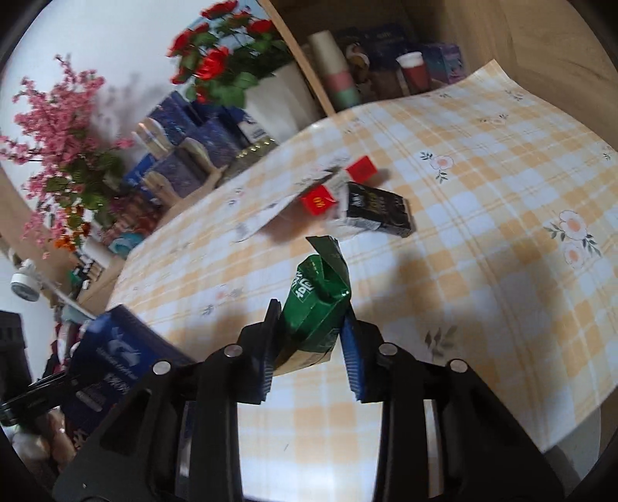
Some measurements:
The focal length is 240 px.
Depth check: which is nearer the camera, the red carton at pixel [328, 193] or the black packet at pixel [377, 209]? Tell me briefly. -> The black packet is closest.
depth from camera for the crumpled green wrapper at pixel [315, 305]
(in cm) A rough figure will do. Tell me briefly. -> I'd estimate 9 cm.
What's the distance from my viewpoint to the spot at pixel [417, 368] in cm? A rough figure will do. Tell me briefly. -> 6 cm or so.
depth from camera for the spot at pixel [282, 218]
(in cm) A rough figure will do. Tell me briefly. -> 32 cm from the camera.
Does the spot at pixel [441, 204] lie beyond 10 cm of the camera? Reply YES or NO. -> YES
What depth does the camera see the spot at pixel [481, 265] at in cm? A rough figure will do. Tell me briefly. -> It's 16 cm away.
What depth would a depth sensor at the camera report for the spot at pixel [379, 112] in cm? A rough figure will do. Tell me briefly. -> Maybe 40 cm.
